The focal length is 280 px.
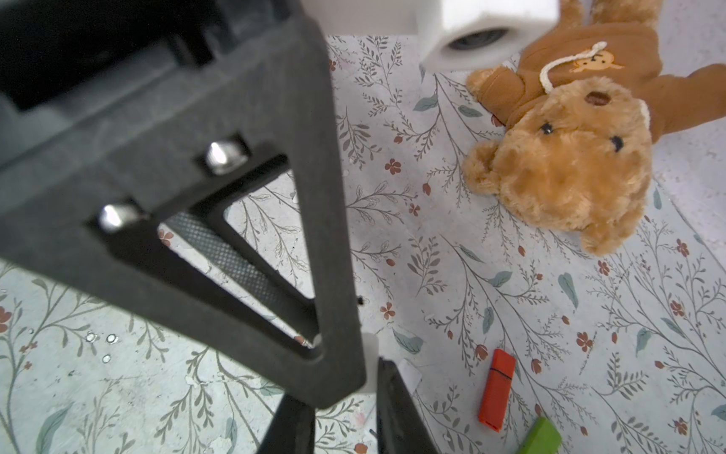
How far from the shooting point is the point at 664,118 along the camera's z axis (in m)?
0.27

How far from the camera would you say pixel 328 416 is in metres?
0.21

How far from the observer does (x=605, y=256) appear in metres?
0.32

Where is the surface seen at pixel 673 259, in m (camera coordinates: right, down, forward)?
(0.351, 0.034, 0.346)

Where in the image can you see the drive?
(369,364)

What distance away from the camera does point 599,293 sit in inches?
11.98

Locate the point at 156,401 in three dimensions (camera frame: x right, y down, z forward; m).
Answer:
(-0.138, 0.108, 0.183)

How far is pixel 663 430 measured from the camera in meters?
0.28

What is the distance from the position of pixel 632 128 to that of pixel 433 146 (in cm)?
15.4

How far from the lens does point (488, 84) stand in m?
0.31

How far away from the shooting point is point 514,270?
0.29 meters

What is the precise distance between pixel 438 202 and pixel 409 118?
9.3 cm

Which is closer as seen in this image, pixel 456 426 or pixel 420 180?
pixel 456 426

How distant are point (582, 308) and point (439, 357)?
0.532 ft

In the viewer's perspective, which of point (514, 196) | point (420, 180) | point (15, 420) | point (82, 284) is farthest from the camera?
point (420, 180)

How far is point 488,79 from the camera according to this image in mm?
313

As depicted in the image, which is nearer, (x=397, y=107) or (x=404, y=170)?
(x=404, y=170)

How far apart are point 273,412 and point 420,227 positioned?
184 millimetres
